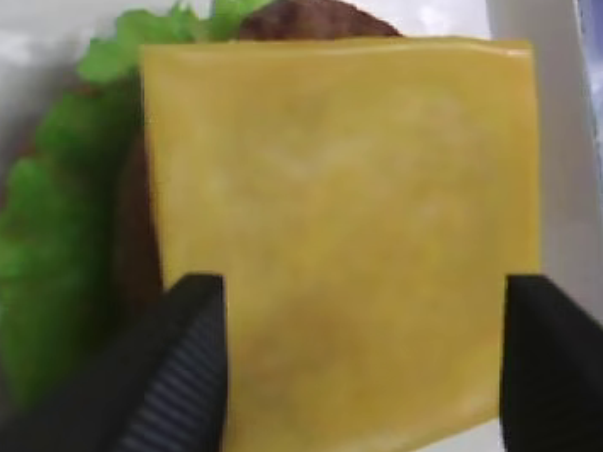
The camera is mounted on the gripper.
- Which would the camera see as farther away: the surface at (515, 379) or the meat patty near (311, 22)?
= meat patty near (311, 22)
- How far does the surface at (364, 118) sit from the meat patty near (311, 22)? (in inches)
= 0.8
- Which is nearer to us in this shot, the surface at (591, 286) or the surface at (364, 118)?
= surface at (364, 118)
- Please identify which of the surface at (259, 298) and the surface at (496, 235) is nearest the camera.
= surface at (259, 298)
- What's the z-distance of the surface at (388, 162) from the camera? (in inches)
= 6.4
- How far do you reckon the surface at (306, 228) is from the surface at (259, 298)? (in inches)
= 0.6
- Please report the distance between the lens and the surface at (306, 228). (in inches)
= 6.1
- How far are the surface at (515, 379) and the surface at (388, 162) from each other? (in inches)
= 2.4
